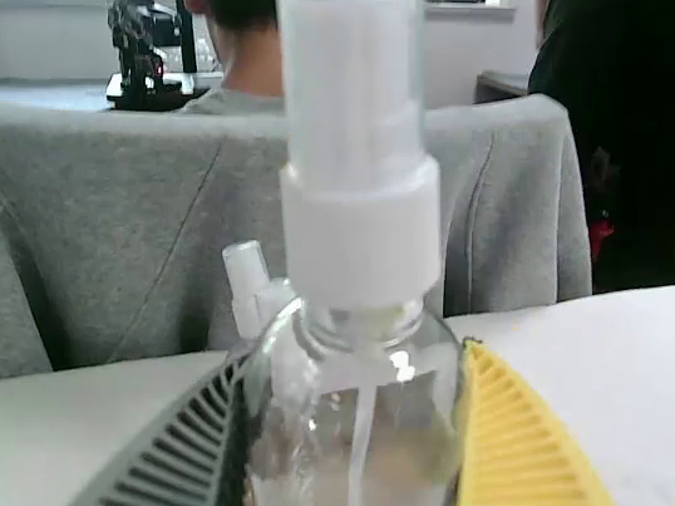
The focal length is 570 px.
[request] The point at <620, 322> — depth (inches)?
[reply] 19.9 in.
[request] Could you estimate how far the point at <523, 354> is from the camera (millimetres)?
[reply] 451 mm.
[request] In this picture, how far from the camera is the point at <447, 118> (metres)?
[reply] 0.419 m.
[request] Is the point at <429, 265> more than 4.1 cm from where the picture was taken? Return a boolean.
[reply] True
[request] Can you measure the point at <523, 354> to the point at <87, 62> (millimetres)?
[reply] 2045 mm.
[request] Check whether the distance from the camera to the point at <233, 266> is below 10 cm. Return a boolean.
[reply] False
